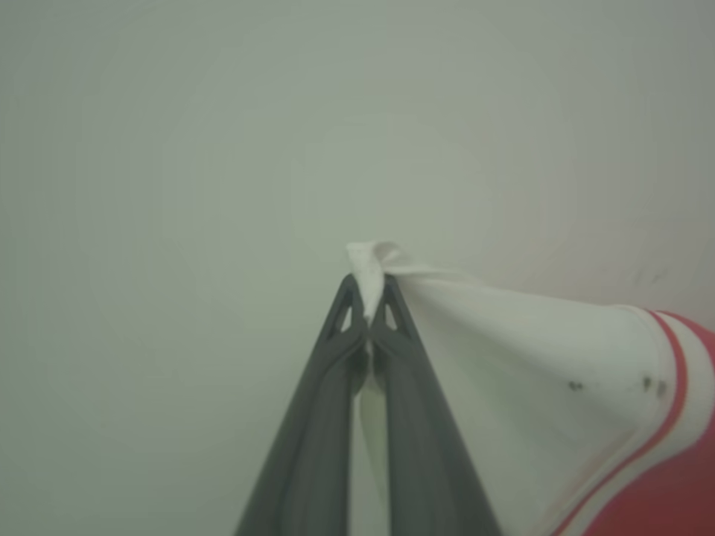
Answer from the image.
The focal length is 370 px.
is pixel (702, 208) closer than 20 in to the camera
yes

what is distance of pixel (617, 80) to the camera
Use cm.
Looks like 22.1 cm.

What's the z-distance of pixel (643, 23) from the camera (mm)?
220 mm from the camera.

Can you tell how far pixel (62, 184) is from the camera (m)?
Roughly 0.220 m.

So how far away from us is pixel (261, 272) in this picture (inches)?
Its depth is about 8.9 in.

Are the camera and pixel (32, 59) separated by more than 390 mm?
no

